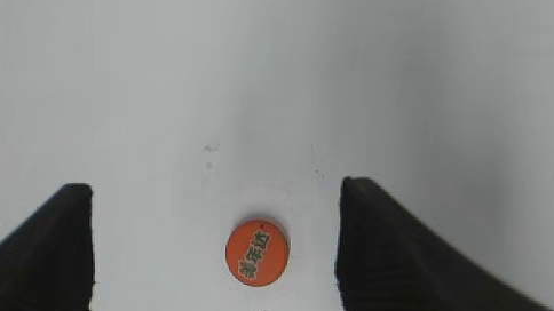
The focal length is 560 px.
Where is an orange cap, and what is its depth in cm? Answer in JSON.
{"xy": [256, 252], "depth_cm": 26.5}
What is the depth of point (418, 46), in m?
0.266
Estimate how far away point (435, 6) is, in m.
0.267
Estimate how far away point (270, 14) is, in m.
0.281
